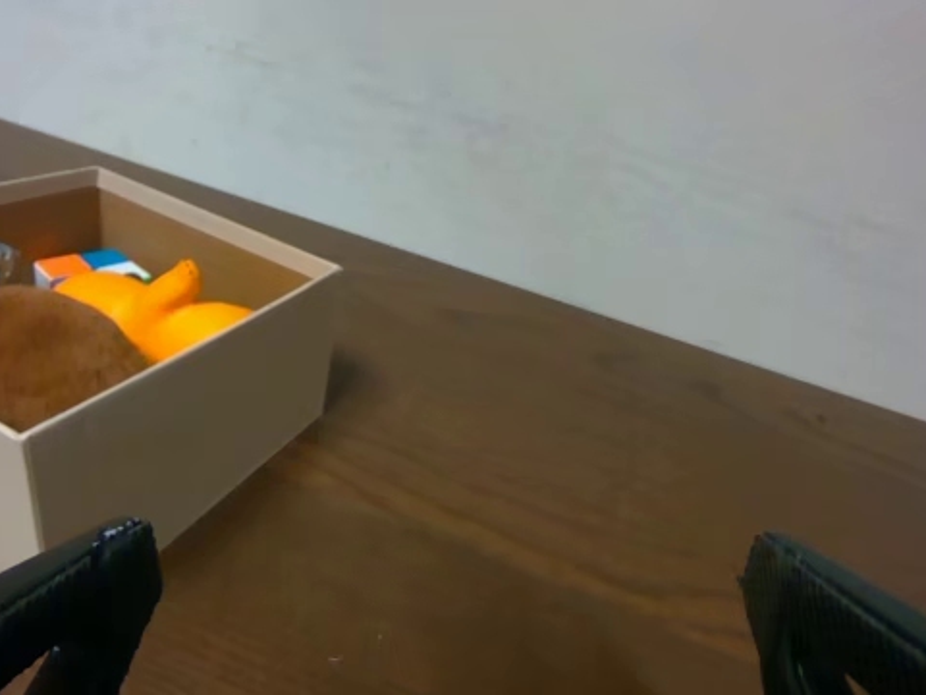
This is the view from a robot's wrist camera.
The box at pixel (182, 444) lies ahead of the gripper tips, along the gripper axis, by 6.0 in.
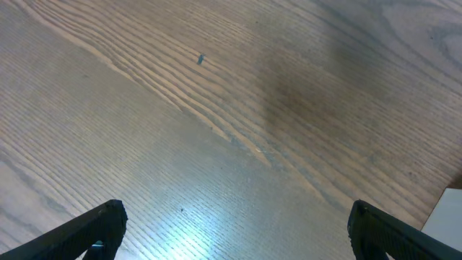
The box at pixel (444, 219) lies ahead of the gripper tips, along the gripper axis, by 4.7 in.
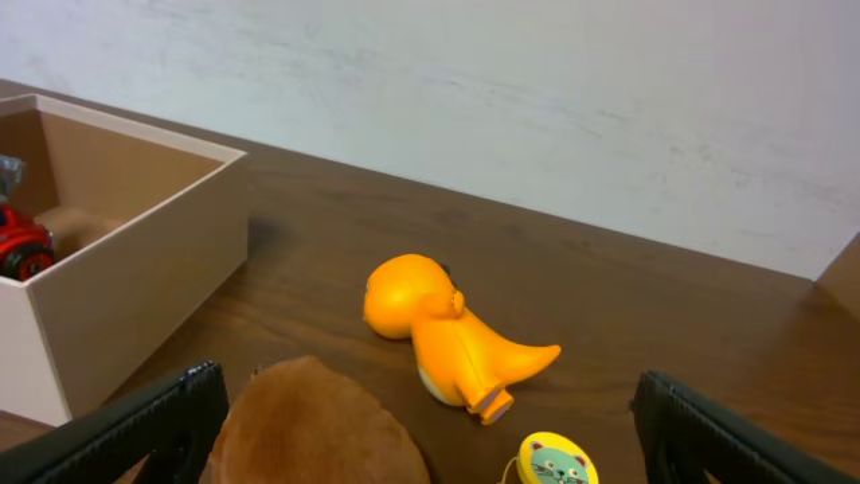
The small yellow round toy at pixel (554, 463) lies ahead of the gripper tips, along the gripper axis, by 4.5 in.
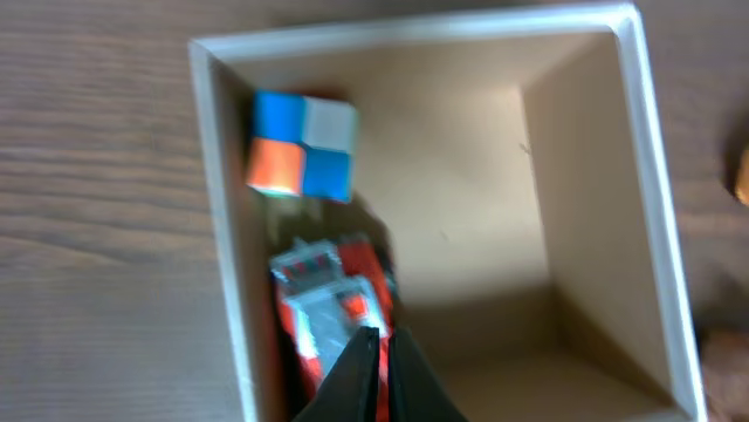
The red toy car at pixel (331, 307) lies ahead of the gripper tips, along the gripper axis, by 2.3 in.
